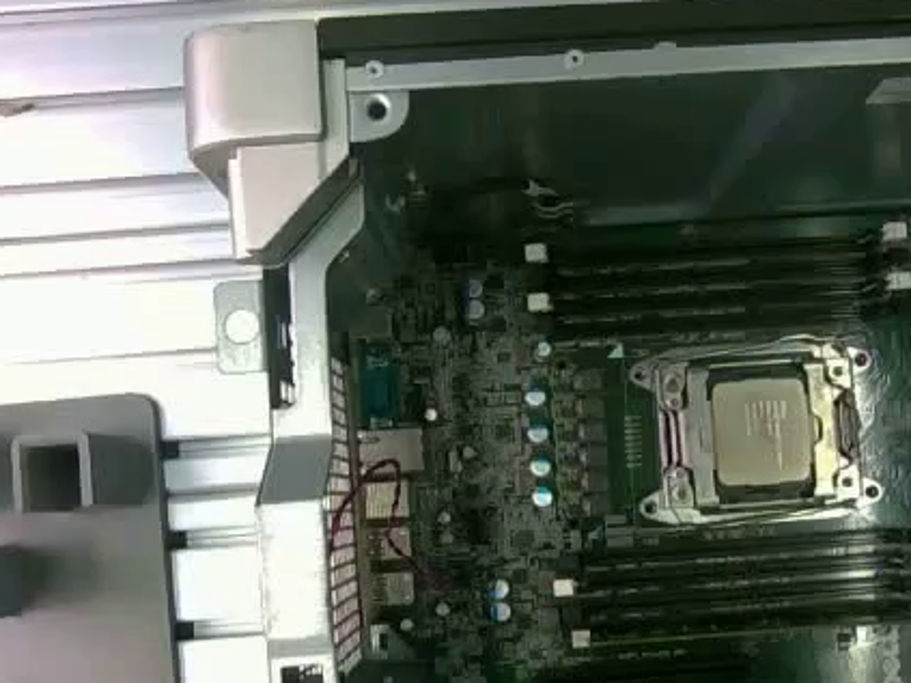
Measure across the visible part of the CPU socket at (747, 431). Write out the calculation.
Real span: about 8.3 cm
Edges: (660, 439), (858, 423)
Span in pixels = sqrt((858 - 660)^2 + (439 - 423)^2) = 199 px
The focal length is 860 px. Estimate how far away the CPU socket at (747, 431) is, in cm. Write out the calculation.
Depth = focal length * real span / span in pixels = 860 * 8.3 / 199 = 35.9 cm
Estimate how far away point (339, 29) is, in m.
0.209
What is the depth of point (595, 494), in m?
0.352
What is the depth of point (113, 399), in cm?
36.9
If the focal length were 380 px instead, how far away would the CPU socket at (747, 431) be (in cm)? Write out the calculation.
Depth = focal length * real span / span in pixels = 380 * 8.3 / 199 = 15.8 cm
